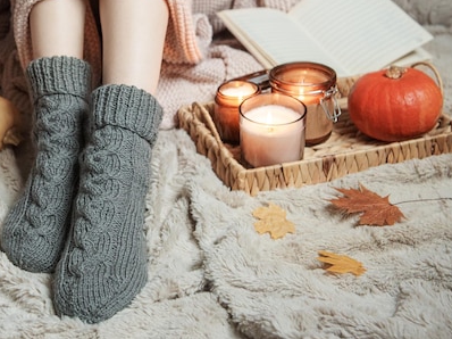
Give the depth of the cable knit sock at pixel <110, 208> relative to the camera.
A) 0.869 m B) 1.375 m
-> B
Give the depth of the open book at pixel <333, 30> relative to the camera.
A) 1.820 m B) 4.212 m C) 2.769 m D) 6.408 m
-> A
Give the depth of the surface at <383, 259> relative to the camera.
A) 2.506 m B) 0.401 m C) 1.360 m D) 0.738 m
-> C
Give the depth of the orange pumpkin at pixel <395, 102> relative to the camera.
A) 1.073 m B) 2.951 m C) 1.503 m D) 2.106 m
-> C
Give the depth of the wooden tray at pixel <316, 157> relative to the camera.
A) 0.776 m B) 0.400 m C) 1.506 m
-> C
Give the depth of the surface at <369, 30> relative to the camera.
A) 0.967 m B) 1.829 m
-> B
